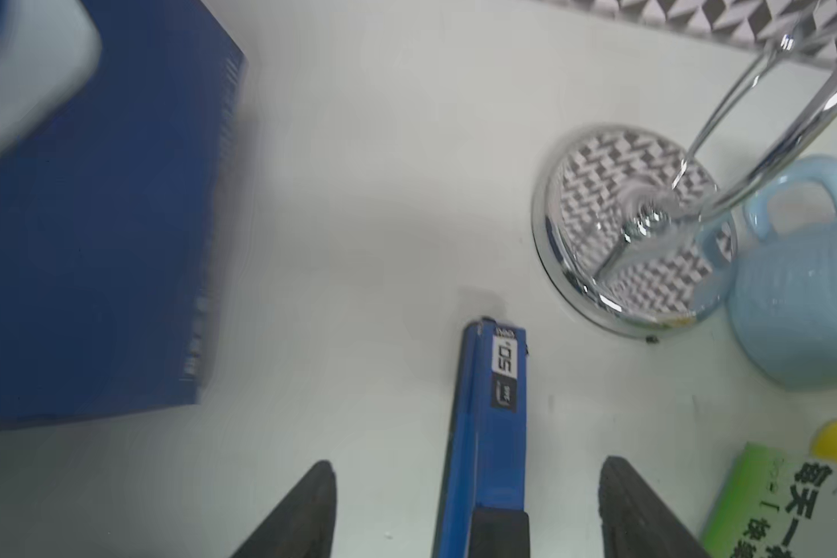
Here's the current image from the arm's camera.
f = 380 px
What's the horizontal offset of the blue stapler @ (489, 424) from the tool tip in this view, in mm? Right 18 millimeters
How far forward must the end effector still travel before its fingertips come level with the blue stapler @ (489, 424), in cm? Approx. 7.1 centimeters
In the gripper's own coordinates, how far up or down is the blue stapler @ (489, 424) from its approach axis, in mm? Down 64 millimeters
